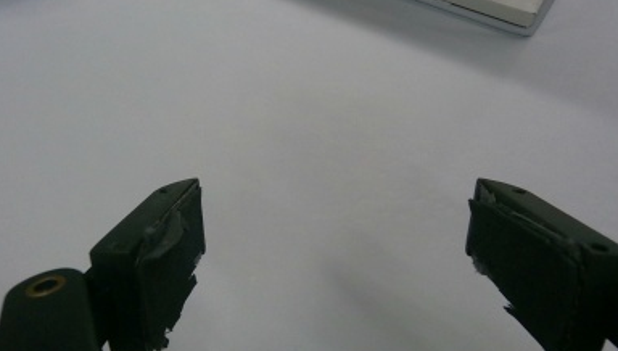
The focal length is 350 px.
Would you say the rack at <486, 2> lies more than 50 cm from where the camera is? no
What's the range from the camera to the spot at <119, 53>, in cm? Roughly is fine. Somewhere near 24 cm.
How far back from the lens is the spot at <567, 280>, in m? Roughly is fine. I'd estimate 0.06 m.
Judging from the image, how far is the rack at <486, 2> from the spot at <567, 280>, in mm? Somewhere around 211 mm.
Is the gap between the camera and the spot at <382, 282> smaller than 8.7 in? yes
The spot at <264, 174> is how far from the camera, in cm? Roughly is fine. 18 cm or so.
